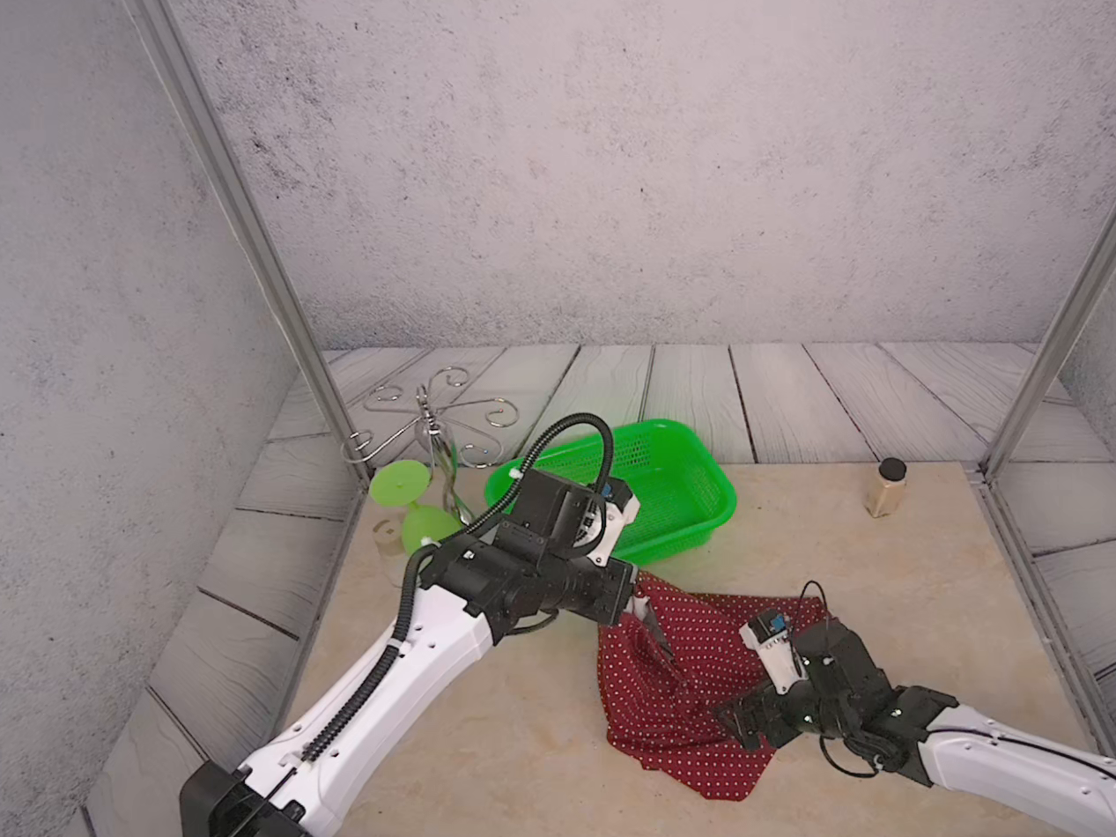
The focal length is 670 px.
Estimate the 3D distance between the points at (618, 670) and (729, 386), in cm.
56.7
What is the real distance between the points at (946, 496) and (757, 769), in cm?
63.7
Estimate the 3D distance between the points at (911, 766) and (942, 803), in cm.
30.7
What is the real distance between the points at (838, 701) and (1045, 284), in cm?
75.3
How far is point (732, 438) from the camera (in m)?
1.225
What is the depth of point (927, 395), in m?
1.156
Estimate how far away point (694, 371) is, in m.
1.122
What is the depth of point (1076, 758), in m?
0.508
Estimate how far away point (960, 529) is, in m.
1.142
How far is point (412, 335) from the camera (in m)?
1.064
